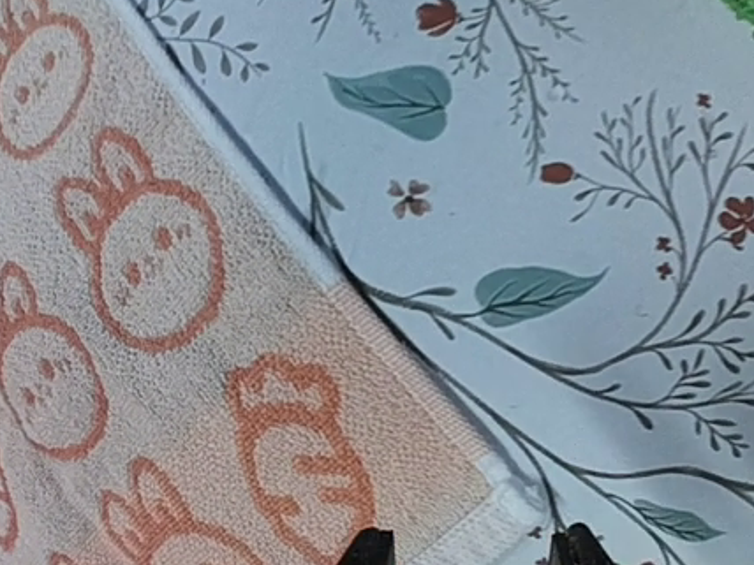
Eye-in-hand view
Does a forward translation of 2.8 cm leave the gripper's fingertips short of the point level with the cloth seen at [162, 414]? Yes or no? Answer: Yes
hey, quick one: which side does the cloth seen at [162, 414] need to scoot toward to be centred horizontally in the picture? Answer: Right
